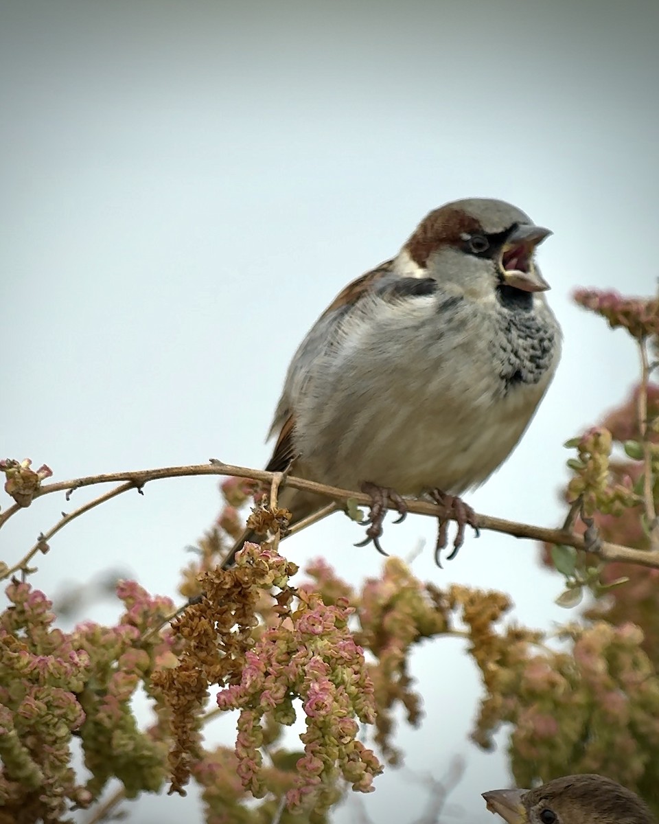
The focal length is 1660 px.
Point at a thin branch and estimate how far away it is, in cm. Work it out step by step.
Pixel: (61, 524)
Edge pixels: (0, 577), (130, 481)
Apparent size = √((130 − 0)² + (577 − 481)²) = 162 px
True size ≈ 3.8 cm
Distance = focal length × true size / apparent size = 1660 × 3.8 / 162 = 38.9 cm
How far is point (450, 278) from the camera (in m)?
0.552
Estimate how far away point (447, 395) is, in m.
0.534
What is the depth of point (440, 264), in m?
0.559
